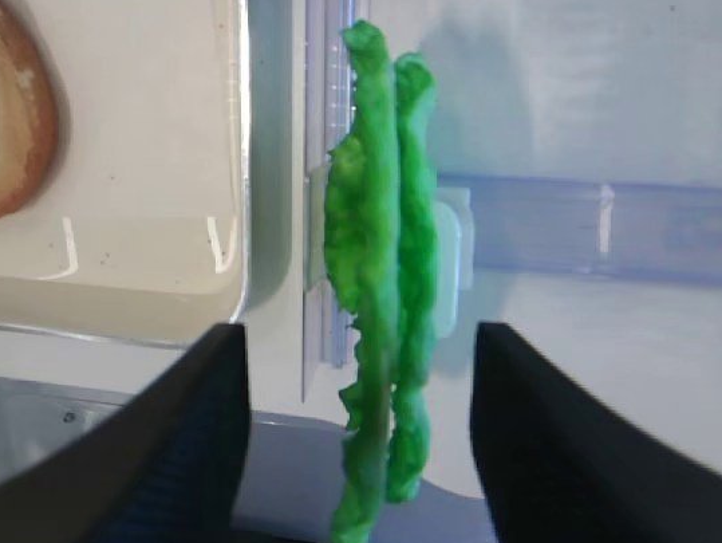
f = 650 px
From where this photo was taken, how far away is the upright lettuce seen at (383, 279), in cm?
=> The camera is 11.0 cm from the upright lettuce seen at (383, 279).
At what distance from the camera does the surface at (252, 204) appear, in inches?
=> Roughly 9.4 in.
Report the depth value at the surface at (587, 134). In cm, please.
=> About 21.2 cm.
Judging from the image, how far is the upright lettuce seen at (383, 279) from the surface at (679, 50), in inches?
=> 5.8 in
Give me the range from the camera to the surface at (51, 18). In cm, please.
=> 22.8 cm from the camera.
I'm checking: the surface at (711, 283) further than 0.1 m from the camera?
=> yes
